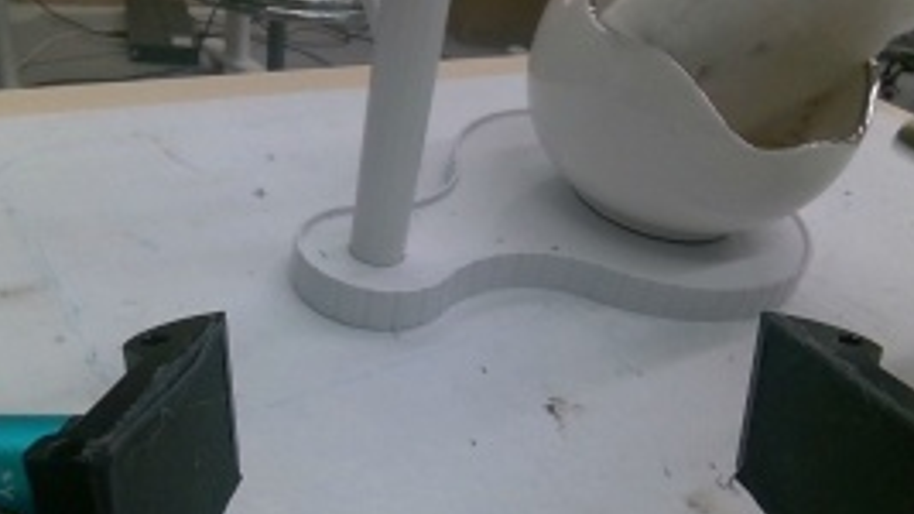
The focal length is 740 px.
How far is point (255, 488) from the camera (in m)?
0.19
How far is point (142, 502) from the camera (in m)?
0.08
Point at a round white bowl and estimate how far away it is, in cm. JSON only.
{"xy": [648, 155], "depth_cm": 26.6}
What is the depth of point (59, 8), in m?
2.09
